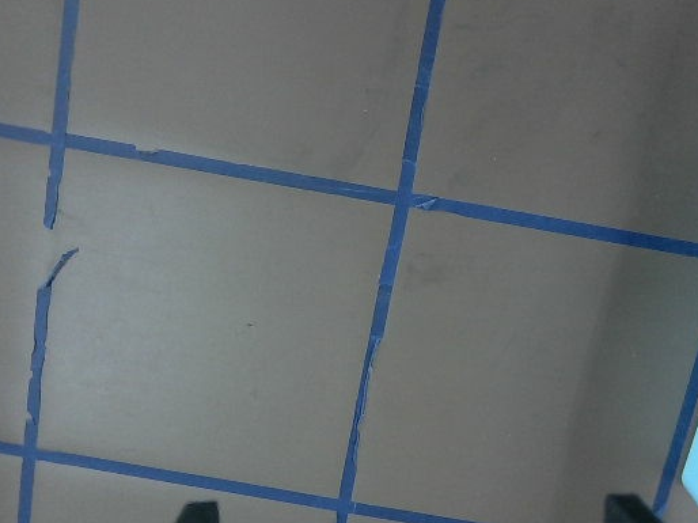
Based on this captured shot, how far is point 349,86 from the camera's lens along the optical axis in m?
0.439

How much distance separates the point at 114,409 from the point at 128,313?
0.077 meters

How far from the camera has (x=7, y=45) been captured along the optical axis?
1.459 ft

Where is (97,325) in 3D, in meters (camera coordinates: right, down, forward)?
(-0.187, 0.048, 0.471)

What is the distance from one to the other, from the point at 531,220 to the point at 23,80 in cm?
36.9

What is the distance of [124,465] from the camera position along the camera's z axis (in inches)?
19.15

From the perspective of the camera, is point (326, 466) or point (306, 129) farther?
point (326, 466)

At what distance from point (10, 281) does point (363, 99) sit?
0.951 feet

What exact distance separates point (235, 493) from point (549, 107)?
1.208ft

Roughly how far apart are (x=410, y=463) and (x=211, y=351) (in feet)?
0.571

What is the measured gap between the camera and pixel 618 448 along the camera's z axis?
470mm

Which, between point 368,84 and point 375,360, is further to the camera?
point 375,360

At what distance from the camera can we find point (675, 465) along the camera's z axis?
1.542ft

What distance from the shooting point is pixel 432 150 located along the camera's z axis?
444 millimetres

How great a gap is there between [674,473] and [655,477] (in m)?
0.015

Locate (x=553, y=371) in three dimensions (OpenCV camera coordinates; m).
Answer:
(0.152, 0.082, 0.463)

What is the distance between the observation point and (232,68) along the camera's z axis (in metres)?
0.441

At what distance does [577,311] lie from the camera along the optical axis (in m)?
0.456

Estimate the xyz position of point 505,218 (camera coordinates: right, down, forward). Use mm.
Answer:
(111, -31, 448)

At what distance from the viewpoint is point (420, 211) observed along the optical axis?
450 millimetres
